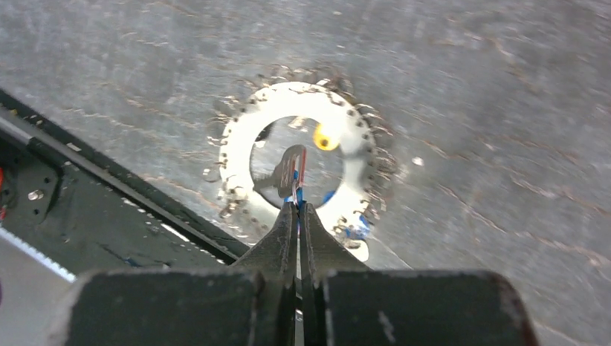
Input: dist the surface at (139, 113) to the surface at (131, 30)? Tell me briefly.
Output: ~7.4 cm
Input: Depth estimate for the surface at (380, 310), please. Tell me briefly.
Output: About 3.2 cm from the camera.
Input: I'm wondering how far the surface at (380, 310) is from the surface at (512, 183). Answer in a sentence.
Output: They're about 27.1 cm apart.
